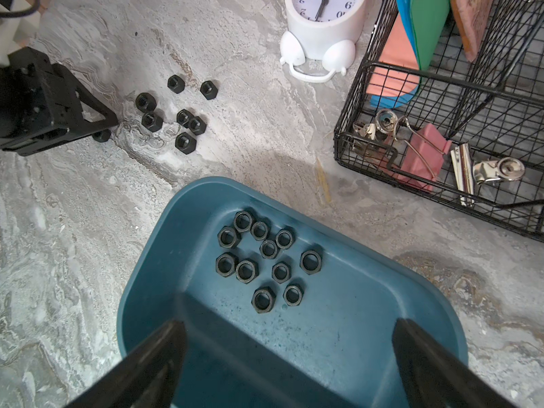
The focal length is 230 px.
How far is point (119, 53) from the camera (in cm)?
32.3
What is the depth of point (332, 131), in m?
0.253
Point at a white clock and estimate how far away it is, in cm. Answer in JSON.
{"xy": [323, 32], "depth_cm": 23.3}
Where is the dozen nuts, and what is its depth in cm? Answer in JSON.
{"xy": [246, 271], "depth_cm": 23.4}
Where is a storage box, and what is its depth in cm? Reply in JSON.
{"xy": [359, 318], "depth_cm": 21.4}
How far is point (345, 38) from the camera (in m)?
0.241
